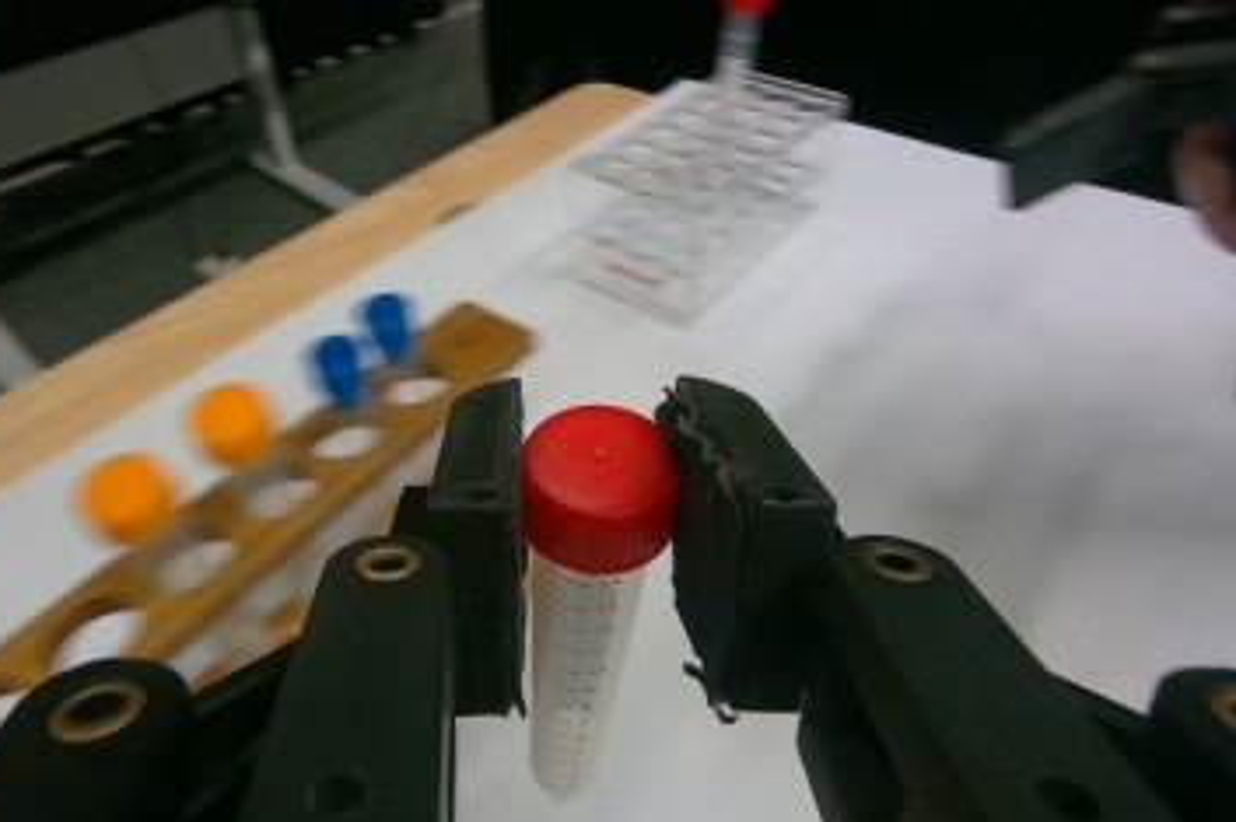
Would you mind estimating how wide the orange cap @ (124, 494) is? Answer: 22 millimetres
Order the red cap @ (600, 480) and the orange cap @ (124, 494) by distance to the camera: which is closest? Answer: The red cap
